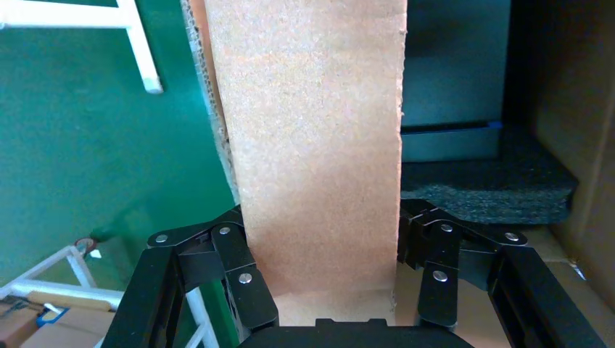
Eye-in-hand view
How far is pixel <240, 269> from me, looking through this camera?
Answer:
99 mm
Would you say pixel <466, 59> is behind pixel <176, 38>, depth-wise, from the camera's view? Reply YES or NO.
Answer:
NO
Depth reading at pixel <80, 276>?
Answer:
1295 mm
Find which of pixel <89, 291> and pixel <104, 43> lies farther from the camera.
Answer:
Pixel <89, 291>
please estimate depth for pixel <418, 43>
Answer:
372 mm
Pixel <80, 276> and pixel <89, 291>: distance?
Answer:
365 mm
